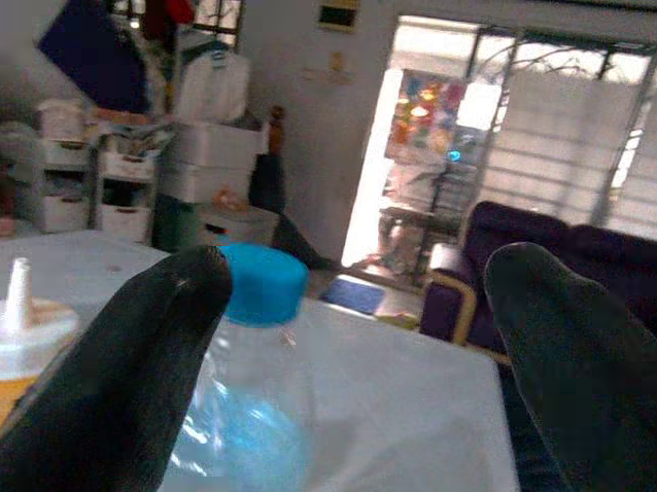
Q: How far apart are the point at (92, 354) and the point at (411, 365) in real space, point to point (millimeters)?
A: ~506 mm.
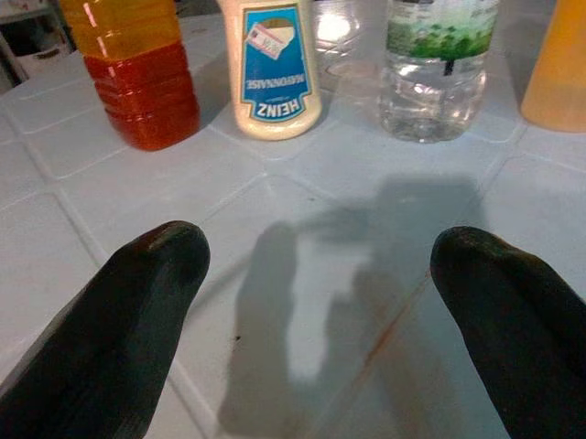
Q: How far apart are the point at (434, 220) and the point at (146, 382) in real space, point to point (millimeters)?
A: ~146 mm.
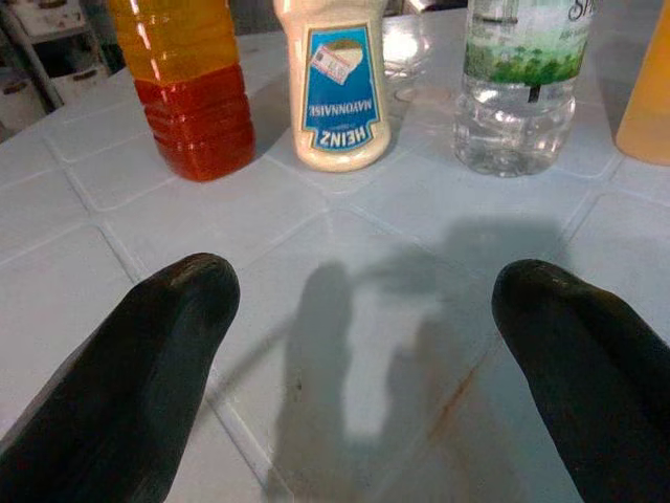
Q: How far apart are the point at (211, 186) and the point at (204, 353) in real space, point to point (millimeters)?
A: ~195 mm.
